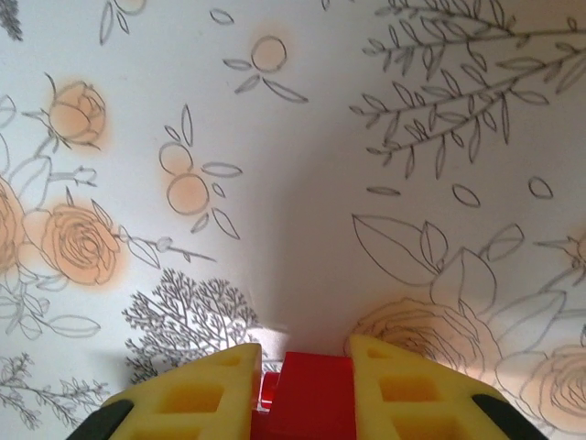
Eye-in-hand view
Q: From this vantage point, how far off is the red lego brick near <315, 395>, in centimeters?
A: 8.5 centimeters
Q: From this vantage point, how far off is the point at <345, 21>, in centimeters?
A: 8.0 centimeters
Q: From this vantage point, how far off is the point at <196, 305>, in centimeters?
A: 10.8 centimeters
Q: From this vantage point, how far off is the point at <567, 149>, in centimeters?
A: 7.7 centimeters
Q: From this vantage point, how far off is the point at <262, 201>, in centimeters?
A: 9.5 centimeters
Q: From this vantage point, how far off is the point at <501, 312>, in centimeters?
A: 8.8 centimeters
